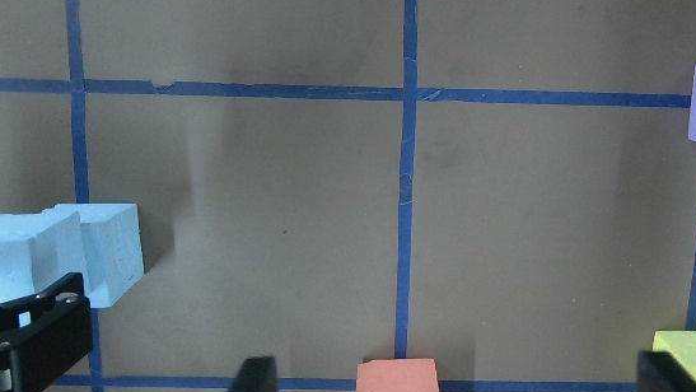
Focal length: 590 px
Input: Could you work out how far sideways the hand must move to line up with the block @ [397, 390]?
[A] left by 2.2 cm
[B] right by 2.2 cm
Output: [A]
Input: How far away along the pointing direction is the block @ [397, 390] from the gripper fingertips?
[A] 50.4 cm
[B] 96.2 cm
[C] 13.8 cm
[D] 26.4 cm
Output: [D]
